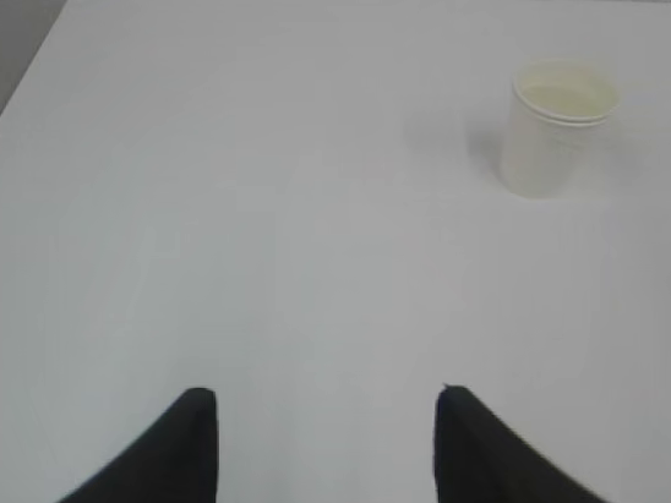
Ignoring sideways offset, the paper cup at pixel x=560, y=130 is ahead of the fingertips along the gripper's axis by 12.7 inches.
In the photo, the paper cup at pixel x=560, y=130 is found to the right of the gripper.
